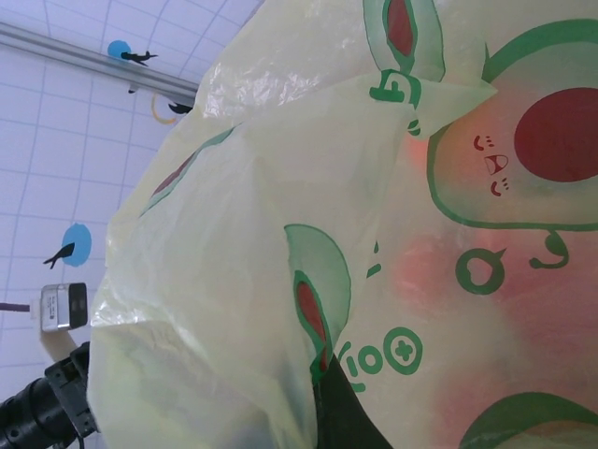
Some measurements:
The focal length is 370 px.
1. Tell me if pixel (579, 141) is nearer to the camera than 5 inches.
No.
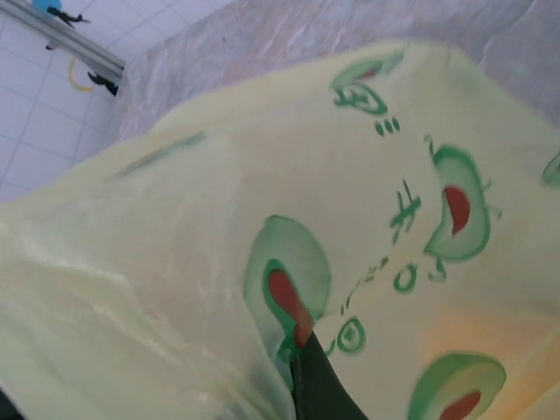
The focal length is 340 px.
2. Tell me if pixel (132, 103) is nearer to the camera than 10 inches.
No.
